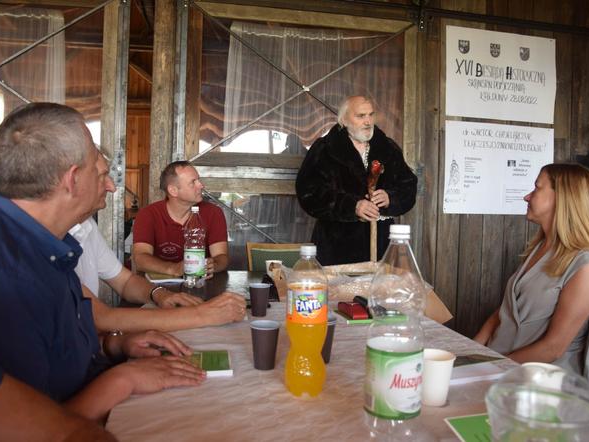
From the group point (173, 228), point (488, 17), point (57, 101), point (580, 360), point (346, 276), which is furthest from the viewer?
point (488, 17)

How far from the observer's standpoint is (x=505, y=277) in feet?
14.8

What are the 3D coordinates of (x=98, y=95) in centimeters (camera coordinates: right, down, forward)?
(-141, -91, 369)

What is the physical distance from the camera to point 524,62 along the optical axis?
440 cm

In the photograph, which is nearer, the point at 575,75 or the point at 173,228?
the point at 173,228

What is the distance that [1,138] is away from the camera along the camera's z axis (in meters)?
1.06

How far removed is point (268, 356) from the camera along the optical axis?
117cm

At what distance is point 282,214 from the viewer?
406 cm

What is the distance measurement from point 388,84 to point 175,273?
8.18ft

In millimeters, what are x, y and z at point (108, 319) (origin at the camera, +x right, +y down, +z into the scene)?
(-570, 302, 1566)

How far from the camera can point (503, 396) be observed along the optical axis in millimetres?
646

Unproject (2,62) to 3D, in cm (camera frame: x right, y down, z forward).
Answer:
(-202, -110, 353)

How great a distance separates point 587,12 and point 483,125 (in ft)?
4.73

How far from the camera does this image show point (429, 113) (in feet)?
13.7

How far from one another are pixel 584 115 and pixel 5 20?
4.71 m

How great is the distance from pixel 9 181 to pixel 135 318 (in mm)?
637

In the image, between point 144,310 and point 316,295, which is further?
point 144,310

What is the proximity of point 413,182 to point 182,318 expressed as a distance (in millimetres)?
2289

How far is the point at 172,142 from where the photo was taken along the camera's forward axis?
12.2 ft

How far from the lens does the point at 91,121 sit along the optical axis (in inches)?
145

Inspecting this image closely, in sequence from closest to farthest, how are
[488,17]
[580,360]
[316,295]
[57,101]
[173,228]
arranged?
[316,295], [580,360], [173,228], [57,101], [488,17]

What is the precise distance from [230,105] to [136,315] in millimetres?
2600
